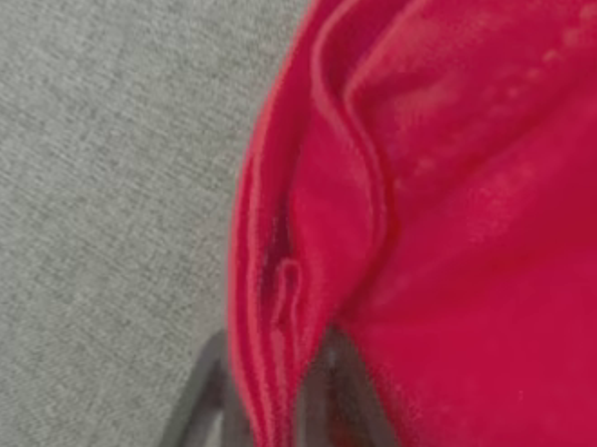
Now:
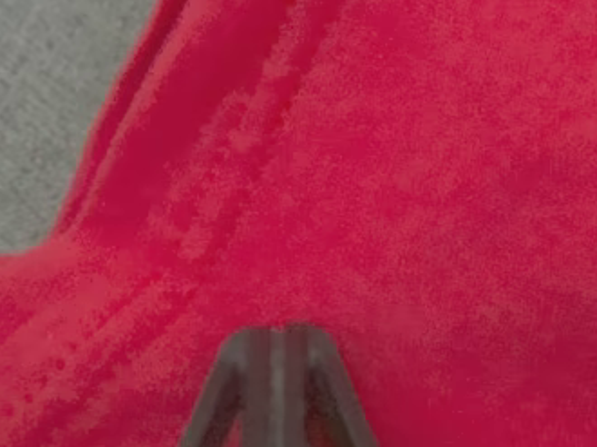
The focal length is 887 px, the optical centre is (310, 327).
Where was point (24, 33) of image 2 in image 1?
[95, 408]
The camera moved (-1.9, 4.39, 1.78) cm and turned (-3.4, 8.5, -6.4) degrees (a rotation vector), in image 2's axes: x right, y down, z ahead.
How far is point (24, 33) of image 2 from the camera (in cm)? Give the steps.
Same point in image 1: (95, 408)
Lens distortion: small
With the camera's turn undone = (95, 408) rotated by (3.4, -8.5, 6.4) degrees = (-55, 325)
Disparity in y = 325 - 33 = 292 px
Pixels from centre = 325 - 327 = -2 px
Depth = (focal length * move down - pixels from centre * move ahead) / disparity = (887 * 4.39 - (-2) * 1.78) / 292 = (3893.93 - (-3.56)) / 292 = 3897.49 / 292 = 13.3 cm
